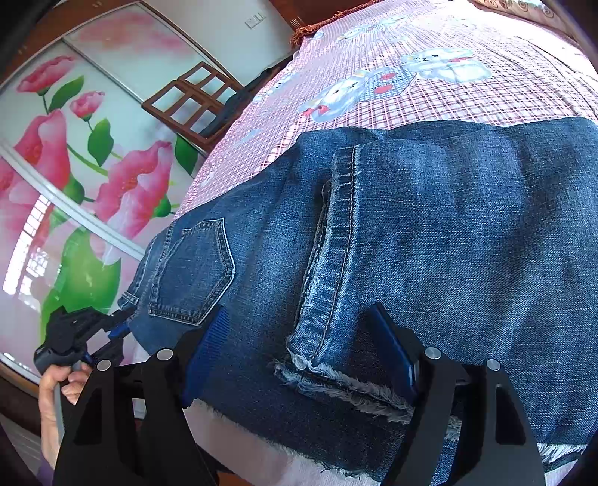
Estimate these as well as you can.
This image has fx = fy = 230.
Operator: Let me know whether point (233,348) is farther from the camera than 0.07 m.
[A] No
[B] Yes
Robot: [B]
